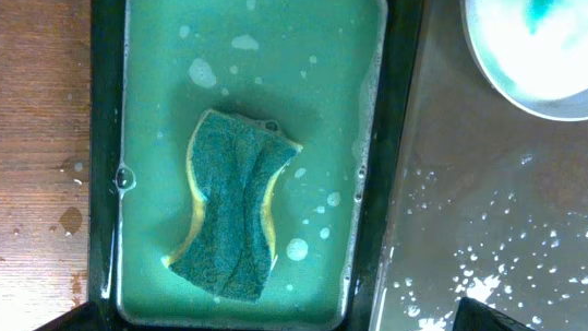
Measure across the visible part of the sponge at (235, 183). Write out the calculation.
Real span ~ 11.8 cm
Opposite edges: (210, 292), (251, 119)
Span in pixels = sqrt((251 - 210)**2 + (292 - 119)**2) = 178 px
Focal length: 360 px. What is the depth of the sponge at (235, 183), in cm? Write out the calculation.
Distance = focal length * real span / span in pixels = 360 * 11.8 / 178 = 23.9 cm
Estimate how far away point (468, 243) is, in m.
0.29
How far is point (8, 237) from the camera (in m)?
0.25
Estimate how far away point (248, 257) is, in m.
0.24
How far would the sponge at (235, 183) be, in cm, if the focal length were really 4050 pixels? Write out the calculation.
Distance = focal length * real span / span in pixels = 4050 * 11.8 / 178 = 268.5 cm
